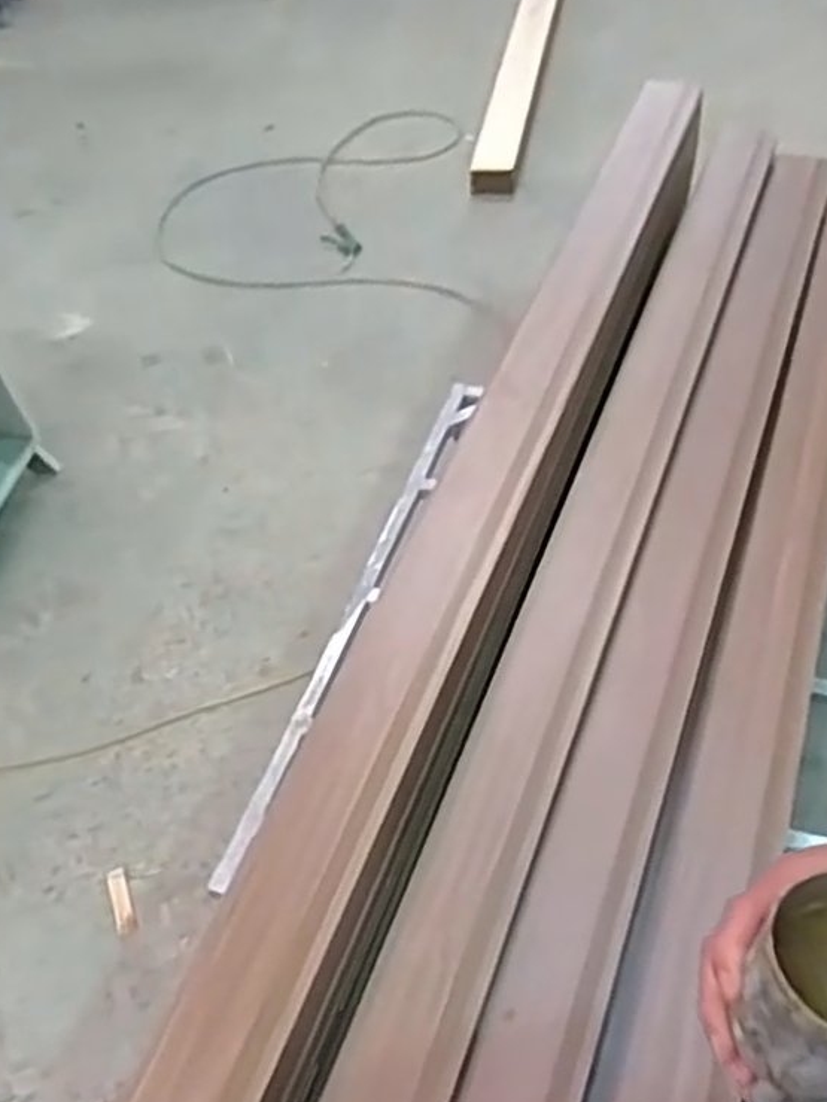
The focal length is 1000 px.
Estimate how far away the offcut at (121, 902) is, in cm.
168.7
